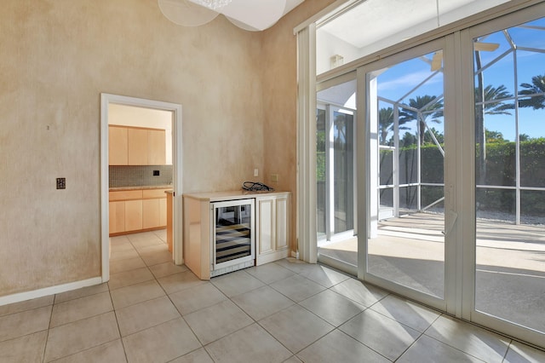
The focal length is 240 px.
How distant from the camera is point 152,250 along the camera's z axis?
13.4 feet

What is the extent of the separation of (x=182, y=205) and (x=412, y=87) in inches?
127

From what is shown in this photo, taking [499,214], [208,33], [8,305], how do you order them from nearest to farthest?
[499,214] → [8,305] → [208,33]

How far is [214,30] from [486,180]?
398cm

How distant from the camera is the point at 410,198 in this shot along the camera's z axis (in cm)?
264

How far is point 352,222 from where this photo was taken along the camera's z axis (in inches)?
159

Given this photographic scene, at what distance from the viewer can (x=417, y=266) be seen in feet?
8.81

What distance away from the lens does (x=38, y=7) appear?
8.30 ft

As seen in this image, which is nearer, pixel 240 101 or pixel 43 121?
pixel 43 121

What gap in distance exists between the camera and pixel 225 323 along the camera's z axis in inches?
82.5

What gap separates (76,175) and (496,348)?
423 cm

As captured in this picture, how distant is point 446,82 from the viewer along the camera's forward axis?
2176 mm

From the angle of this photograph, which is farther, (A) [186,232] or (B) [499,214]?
(A) [186,232]

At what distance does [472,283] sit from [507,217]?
0.62 meters

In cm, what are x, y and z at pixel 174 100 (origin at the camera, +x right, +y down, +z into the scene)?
(-138, -115, 338)

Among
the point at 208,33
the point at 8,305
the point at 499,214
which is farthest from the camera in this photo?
the point at 208,33

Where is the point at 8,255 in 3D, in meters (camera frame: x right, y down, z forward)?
(-2.71, 0.76, 2.45)

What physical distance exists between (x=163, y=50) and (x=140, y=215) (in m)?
3.41

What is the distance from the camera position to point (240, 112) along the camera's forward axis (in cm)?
401

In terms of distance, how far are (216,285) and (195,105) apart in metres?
2.52

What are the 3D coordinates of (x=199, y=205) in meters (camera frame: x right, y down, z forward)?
(-0.91, 0.30, 2.99)

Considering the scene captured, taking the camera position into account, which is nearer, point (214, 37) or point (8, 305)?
point (8, 305)

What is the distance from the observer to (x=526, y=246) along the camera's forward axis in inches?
76.5
